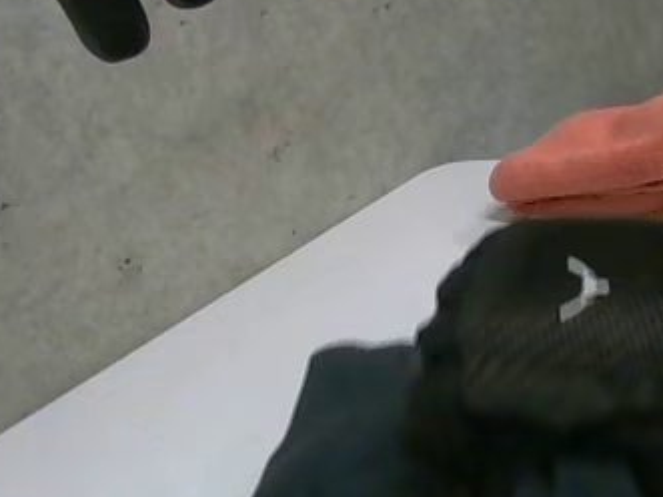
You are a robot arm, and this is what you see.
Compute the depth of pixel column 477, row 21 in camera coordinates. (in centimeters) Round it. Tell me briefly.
Approximately 107 cm.

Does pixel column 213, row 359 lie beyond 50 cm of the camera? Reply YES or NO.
YES

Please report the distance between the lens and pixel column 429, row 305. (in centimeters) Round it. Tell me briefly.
About 62 cm.

